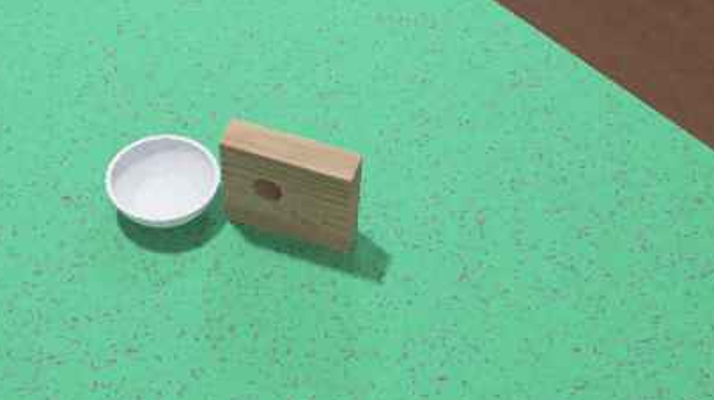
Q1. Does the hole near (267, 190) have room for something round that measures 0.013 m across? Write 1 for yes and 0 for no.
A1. 1

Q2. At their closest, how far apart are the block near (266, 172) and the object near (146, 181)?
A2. 0.006 m.

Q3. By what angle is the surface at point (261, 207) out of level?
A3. 89°.

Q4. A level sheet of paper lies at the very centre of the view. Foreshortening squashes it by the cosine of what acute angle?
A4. 40°.

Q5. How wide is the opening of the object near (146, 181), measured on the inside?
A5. 0.078 m.

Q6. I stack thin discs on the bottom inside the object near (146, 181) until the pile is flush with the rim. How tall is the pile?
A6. 0.025 m.

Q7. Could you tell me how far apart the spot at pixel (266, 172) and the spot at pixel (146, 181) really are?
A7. 0.123 m.

